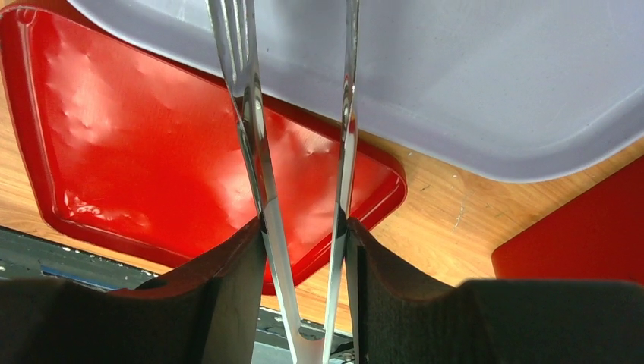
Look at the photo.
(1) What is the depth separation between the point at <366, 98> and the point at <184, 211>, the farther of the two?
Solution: 3.2in
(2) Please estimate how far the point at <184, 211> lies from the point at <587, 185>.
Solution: 9.3in
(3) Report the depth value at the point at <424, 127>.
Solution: 5.6in
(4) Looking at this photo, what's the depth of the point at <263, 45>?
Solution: 4.9in
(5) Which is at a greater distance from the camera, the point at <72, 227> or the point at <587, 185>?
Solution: the point at <72, 227>
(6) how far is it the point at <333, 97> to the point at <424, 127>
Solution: 1.7in
